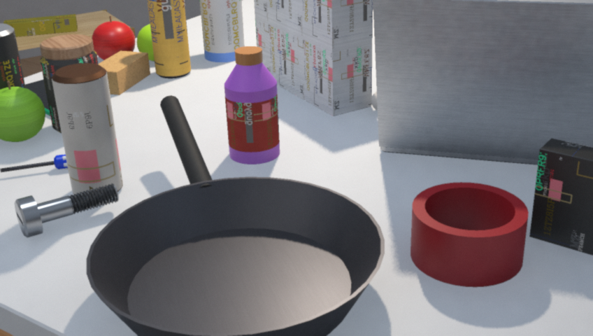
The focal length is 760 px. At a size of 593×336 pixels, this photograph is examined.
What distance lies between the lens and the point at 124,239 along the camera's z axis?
660 mm

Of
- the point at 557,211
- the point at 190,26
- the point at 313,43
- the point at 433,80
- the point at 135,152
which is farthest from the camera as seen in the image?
the point at 190,26

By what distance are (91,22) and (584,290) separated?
1.720 meters

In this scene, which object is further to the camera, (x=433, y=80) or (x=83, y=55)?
(x=83, y=55)

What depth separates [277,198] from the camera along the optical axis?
0.719 m

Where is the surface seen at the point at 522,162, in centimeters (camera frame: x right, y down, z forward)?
(24.7, -0.6, 83.4)

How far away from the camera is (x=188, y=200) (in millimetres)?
712

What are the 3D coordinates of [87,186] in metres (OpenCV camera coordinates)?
(-0.214, 0.019, 0.779)

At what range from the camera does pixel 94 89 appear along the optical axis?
0.741 m

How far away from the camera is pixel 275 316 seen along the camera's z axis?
0.597 metres

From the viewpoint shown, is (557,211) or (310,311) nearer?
(310,311)

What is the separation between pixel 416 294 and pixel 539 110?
275 millimetres

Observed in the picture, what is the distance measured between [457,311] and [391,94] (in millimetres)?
290

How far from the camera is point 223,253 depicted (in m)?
0.682

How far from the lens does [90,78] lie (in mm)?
737

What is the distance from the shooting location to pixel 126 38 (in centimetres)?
118.6

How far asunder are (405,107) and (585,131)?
0.187 m
